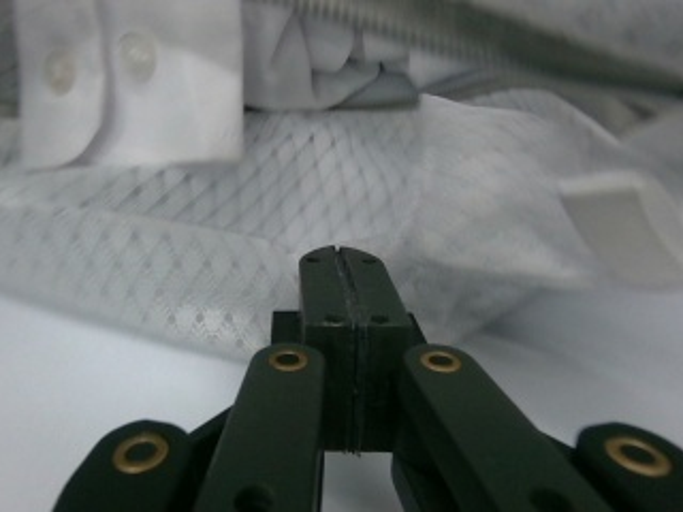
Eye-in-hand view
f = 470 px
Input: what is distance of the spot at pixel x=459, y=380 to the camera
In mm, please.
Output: 69 millimeters
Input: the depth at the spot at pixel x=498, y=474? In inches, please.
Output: 2.0 inches
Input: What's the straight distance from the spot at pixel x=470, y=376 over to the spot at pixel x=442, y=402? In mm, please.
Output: 8 millimeters
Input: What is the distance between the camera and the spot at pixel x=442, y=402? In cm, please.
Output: 6.4 centimeters
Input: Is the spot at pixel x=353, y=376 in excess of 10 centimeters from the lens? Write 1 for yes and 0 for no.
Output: 0
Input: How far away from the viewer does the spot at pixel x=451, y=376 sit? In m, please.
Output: 0.070 meters
